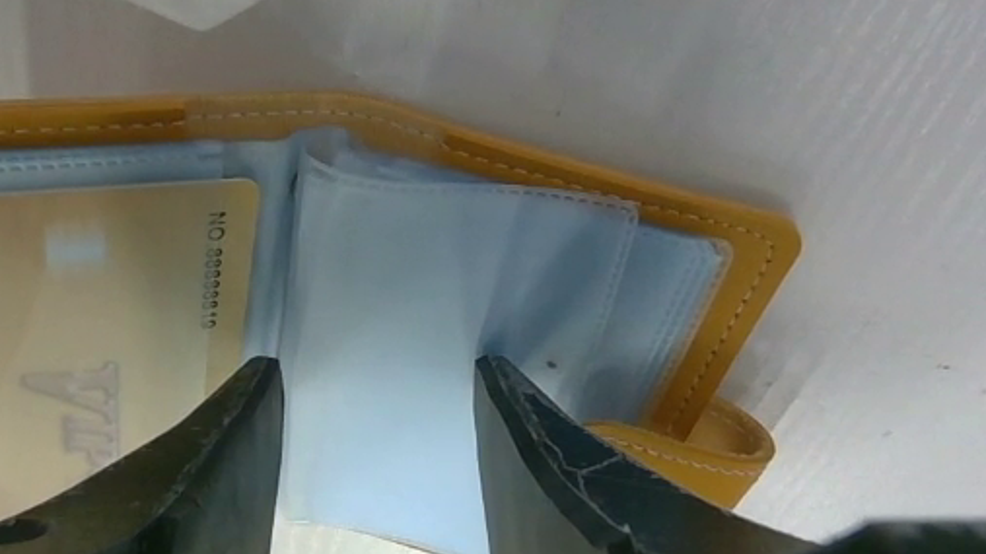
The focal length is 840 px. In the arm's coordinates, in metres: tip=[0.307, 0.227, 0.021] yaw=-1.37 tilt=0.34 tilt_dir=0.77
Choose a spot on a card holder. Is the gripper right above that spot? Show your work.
Card holder: pixel (432, 245)
Spot straight below the gripper: (381, 351)
Offset right in the image ≈ 0.009 m
Offset up in the image ≈ 0.024 m
Image right, in the arm's axes = (cos(yaw), sin(yaw)) = (cos(-1.37), sin(-1.37)) = (0.199, -0.980)
Image up, in the arm's axes = (-sin(yaw), cos(yaw)) = (0.980, 0.199)
Move = offset right * image right + offset up * image up = 0.009 * (0.199, -0.980) + 0.024 * (0.980, 0.199) = (0.025, -0.004) m
New position = tip + move = (0.307, 0.227) + (0.025, -0.004) = (0.332, 0.223) m
Length of the move = sqrt(0.025^2 + (-0.004)^2) = 0.025 m
Lined up (within 0.02 m)? 0.025 >= 0.02, so no
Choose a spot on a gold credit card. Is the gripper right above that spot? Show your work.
Gold credit card: pixel (59, 292)
Spot straight below the gripper: (381, 351)
Offset right in the image ≈ -0.048 m
Offset up in the image ≈ 0.022 m
Image right, in the arm's axes = (cos(yaw), sin(yaw)) = (cos(-1.37), sin(-1.37)) = (0.199, -0.980)
Image up, in the arm's axes = (-sin(yaw), cos(yaw)) = (0.980, 0.199)
Move = offset right * image right + offset up * image up = -0.048 * (0.199, -0.980) + 0.022 * (0.980, 0.199) = (0.012, 0.051) m
New position = tip + move = (0.307, 0.227) + (0.012, 0.051) = (0.319, 0.278) m
Length of the move = sqrt(0.012^2 + 0.051^2) = 0.052 m
Lined up (within 0.02 m)? 0.052 >= 0.02, so no
